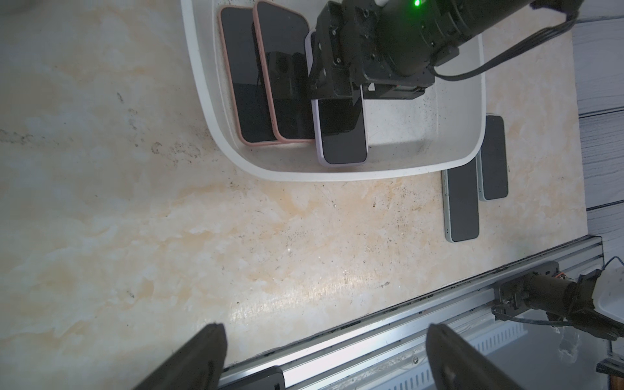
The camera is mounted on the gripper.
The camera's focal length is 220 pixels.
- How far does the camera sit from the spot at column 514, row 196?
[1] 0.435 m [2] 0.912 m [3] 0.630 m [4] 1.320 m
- 1
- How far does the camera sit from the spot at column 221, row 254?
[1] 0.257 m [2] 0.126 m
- 1
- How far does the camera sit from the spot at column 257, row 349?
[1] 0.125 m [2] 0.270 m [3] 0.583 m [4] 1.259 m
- 2
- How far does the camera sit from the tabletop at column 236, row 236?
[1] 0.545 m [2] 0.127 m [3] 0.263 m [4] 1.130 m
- 3
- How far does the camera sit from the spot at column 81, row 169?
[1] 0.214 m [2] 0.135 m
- 1
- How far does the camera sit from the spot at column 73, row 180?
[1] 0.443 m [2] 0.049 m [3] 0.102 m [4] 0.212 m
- 4
